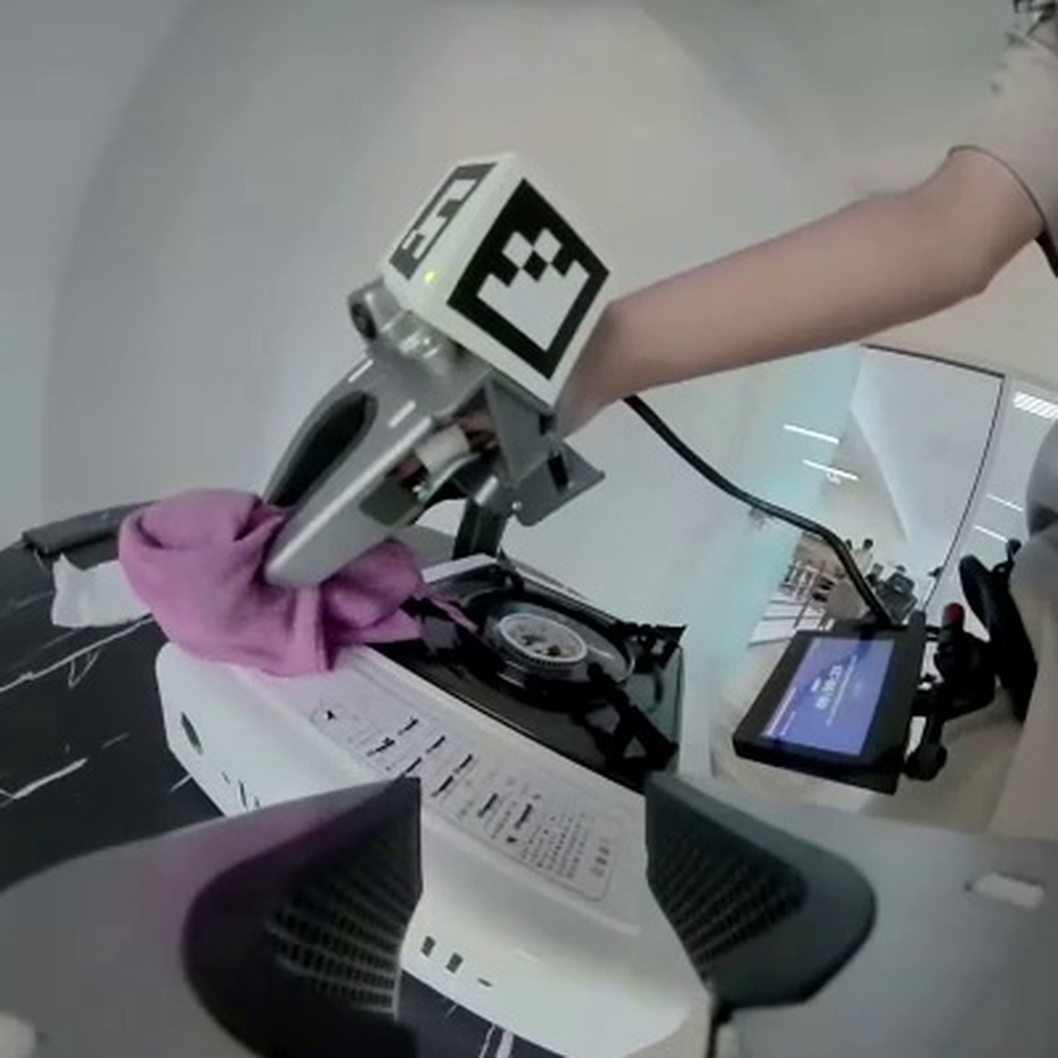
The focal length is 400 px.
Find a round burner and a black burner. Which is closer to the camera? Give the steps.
Round burner: pixel (551, 638), depth ≈ 30.8 cm
Black burner: pixel (591, 686), depth ≈ 23.2 cm
Depths: 23.2 < 30.8
Answer: black burner
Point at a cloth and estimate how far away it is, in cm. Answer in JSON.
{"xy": [191, 554], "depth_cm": 12.7}
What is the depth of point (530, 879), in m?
0.113
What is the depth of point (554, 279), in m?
0.120
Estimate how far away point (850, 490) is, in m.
3.198
